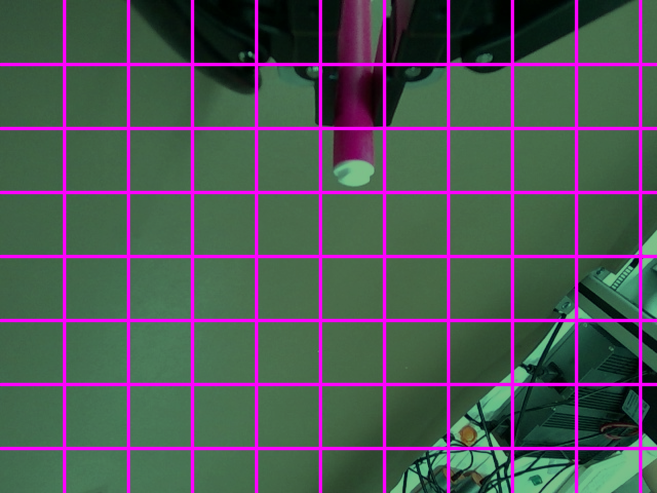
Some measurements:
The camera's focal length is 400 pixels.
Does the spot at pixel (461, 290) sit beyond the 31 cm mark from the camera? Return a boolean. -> true
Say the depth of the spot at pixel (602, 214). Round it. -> It's roughly 46 cm from the lens.
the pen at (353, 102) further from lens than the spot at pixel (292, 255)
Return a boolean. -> false
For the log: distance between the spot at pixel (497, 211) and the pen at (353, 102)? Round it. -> Just about 33 cm.
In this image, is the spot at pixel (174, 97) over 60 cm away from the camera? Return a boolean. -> false
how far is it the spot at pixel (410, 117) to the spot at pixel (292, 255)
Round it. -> Estimated: 17 cm.
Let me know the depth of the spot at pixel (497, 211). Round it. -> It's about 42 cm away.
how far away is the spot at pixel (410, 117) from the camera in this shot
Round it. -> About 34 cm.
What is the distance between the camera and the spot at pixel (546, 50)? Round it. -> Depth: 34 cm.
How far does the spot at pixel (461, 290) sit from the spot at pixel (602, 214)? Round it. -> The distance is about 19 cm.
